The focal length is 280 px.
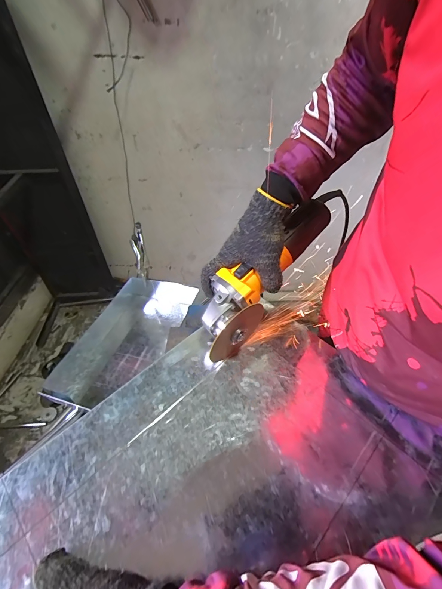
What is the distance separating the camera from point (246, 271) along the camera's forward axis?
40.4cm

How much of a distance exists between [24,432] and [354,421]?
1.24 metres

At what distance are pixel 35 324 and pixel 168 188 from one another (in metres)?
0.97

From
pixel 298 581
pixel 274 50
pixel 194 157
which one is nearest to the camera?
pixel 298 581

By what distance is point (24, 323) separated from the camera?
1383 millimetres

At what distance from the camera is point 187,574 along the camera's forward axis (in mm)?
278

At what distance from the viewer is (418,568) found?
16.0cm

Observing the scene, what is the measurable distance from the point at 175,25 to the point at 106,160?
1.768 feet

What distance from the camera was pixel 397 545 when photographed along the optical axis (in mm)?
181

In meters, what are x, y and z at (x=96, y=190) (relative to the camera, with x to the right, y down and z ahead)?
(-0.559, -0.466, 1.278)

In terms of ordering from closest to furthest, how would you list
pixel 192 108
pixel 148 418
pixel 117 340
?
pixel 148 418 → pixel 117 340 → pixel 192 108

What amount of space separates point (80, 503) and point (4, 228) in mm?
1352

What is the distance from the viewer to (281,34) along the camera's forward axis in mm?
842

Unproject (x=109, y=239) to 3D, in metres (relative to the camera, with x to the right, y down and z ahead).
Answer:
(-0.576, -0.286, 1.474)

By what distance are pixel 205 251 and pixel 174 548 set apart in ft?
4.30

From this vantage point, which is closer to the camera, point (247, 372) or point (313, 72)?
point (247, 372)

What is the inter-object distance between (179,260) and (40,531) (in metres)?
1.32

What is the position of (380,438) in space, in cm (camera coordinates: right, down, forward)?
(20.0, 18.0, 35.7)

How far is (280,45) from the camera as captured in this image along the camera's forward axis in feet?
2.83

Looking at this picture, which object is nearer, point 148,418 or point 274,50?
point 148,418

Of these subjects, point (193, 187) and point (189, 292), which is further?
point (193, 187)

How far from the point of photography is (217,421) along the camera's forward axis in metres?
0.37

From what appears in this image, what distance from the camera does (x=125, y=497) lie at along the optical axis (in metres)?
0.32
